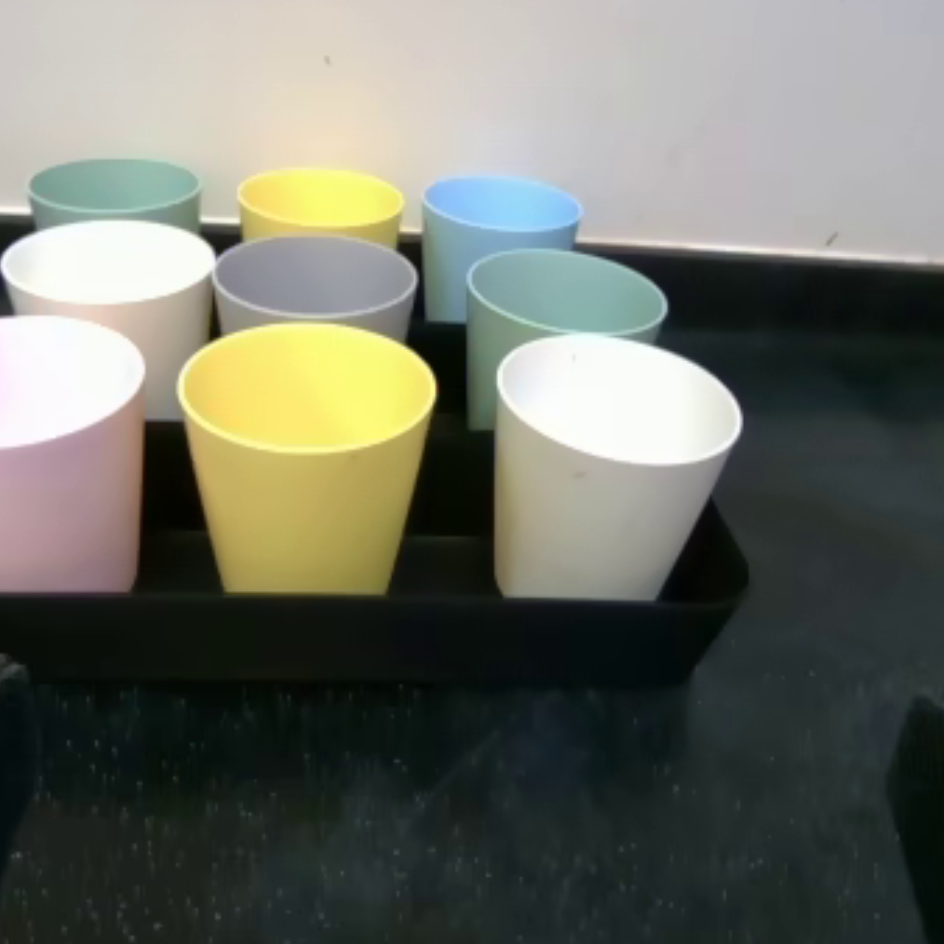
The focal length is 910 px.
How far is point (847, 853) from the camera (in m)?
0.247
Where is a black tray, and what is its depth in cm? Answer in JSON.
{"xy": [439, 632], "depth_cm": 27.2}
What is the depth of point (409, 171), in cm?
46.3
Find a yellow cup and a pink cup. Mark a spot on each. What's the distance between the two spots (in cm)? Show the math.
Yellow cup: pixel (308, 395), depth ≈ 29.5 cm
Pink cup: pixel (4, 403), depth ≈ 28.8 cm
Gap across the image ≈ 9.6 cm
Depth gap = 29.5 − 28.8 = 0.7 cm
Straight-line distance = √(gap across the image² + depth gap²) = √(9.6² + 0.7²) = 9.6 cm
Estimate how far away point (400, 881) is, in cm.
23.1
